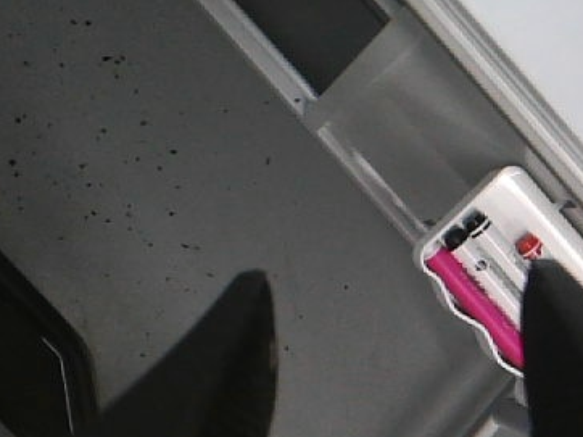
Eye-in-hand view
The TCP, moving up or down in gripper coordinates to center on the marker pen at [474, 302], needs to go 0.194 m down.
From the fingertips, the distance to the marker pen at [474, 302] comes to 0.350 m.
